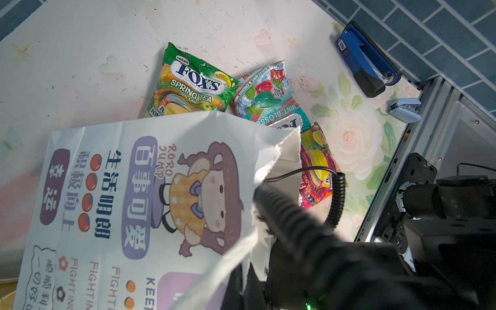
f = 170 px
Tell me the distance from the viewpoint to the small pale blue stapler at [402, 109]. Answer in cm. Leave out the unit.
38.1

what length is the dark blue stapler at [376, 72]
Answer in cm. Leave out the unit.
14.0

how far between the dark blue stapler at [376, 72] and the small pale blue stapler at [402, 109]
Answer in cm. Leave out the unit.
9.5

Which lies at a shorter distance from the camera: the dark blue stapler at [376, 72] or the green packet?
green packet

